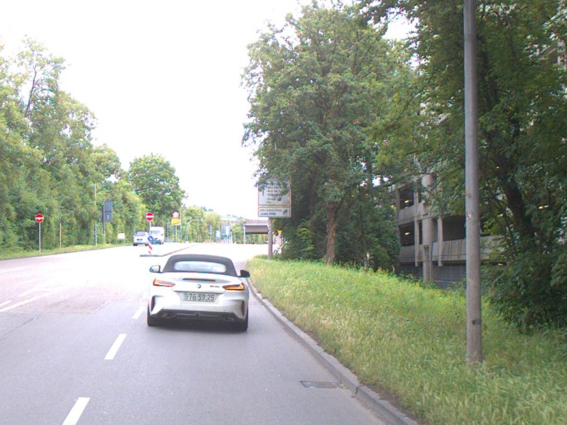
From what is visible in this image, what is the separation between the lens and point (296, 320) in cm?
1784

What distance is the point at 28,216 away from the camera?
65224 millimetres

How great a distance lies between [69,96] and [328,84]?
37681 mm

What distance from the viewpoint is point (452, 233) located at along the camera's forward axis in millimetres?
63770

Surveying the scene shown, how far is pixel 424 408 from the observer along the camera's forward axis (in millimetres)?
8150

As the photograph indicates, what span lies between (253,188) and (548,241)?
31.9 m

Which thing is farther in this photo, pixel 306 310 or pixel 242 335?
pixel 306 310

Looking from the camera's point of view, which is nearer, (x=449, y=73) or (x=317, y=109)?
(x=449, y=73)

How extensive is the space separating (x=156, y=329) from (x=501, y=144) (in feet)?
21.9

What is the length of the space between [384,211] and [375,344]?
165 ft

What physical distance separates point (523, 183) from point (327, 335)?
13.4 ft

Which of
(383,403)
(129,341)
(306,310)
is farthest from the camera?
(306,310)

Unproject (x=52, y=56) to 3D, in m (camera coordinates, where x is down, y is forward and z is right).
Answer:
(-12.17, 73.73, -18.80)

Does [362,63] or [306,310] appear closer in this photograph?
[306,310]

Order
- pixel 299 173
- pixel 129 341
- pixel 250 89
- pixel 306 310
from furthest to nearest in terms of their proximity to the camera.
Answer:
pixel 250 89 > pixel 299 173 > pixel 306 310 > pixel 129 341

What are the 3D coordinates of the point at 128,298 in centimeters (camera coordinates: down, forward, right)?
(216, 2382, -406)

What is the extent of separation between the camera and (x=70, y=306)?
2030 cm

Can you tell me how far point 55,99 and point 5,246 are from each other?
1892 centimetres

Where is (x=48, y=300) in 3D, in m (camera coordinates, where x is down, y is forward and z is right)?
(2.05, 21.98, -5.75)

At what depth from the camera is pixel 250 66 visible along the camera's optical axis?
53850 mm

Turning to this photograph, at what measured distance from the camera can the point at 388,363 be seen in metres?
10.0

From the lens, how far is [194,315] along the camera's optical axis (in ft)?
50.9

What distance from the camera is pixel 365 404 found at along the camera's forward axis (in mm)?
9484
